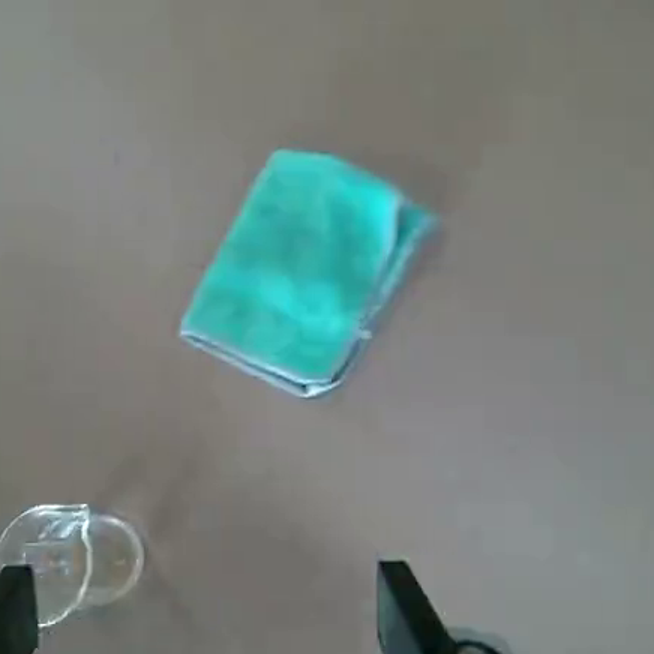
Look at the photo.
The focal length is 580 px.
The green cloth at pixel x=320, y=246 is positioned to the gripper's right.
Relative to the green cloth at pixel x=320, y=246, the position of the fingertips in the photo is lower.
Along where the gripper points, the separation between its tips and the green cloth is 0.229 metres.
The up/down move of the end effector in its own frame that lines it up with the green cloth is 0.103 metres up.
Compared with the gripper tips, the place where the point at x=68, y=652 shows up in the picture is lower.
